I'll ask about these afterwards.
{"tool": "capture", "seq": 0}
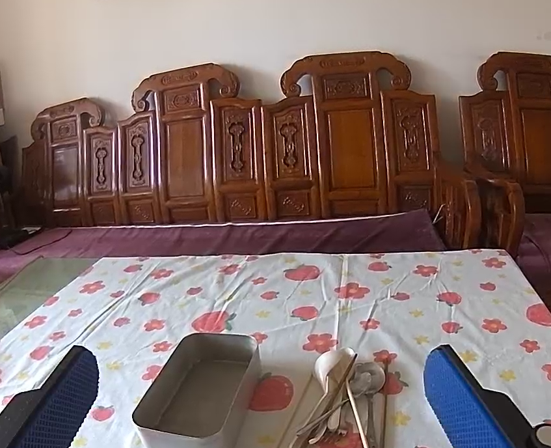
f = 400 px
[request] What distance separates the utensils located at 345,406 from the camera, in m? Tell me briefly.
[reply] Approximately 0.48 metres.
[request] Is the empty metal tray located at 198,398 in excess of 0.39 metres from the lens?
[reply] yep
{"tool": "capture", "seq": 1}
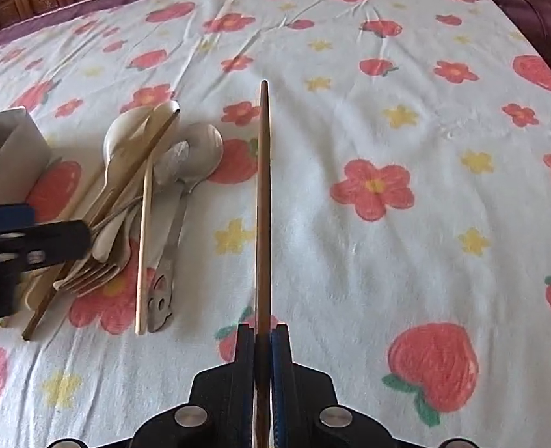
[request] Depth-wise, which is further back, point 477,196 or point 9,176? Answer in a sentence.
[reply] Point 9,176 is more distant.
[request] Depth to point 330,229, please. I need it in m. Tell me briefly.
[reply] About 0.24 metres.
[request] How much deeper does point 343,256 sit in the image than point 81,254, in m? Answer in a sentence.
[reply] It's 0.06 metres deeper.
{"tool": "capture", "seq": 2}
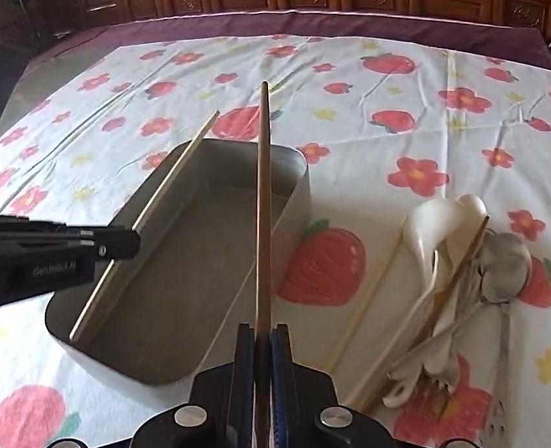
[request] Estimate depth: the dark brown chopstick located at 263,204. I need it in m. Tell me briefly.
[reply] Roughly 0.16 metres.
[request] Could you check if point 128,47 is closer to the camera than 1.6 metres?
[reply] yep
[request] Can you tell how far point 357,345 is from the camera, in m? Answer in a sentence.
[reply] That's 0.24 metres.
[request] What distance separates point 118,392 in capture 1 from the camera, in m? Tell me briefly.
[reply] 0.19 metres or so.
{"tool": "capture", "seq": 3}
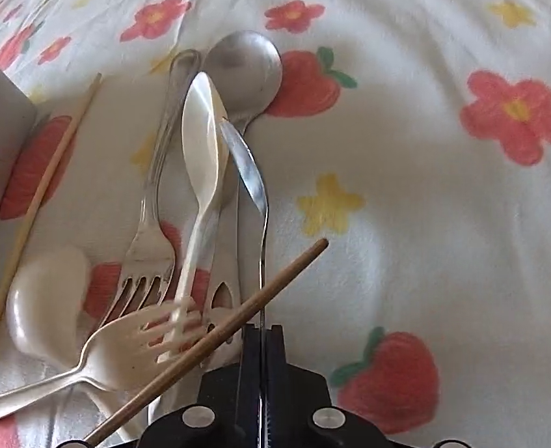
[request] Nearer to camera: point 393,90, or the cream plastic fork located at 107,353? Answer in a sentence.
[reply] That would be the cream plastic fork located at 107,353.
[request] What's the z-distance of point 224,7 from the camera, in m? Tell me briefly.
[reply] 0.24 metres.
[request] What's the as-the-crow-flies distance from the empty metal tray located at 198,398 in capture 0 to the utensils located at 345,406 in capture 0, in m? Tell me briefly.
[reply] Just about 0.20 metres.
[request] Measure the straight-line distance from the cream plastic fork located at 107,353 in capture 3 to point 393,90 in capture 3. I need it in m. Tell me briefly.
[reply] Estimated: 0.16 metres.
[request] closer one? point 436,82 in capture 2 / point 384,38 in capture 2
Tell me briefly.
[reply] Closer: point 436,82 in capture 2
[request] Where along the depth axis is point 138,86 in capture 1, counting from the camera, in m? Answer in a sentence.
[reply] The camera is 0.39 metres from point 138,86 in capture 1.
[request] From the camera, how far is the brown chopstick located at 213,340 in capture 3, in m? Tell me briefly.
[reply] Roughly 0.12 metres from the viewpoint.
